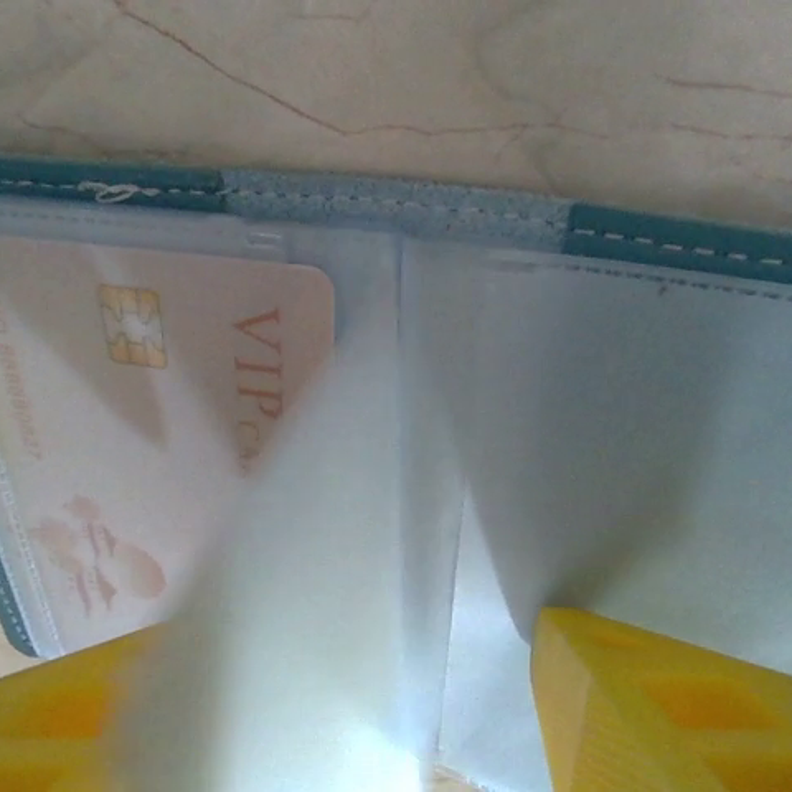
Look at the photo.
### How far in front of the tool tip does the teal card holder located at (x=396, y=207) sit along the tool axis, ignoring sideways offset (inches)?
0.5

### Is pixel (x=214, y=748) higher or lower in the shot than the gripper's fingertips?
lower

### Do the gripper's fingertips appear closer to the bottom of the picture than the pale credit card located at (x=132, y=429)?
yes

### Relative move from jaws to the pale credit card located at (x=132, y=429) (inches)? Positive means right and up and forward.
(-1.5, +0.9, +0.8)

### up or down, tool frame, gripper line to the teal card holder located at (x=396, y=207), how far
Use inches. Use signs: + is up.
+2.3

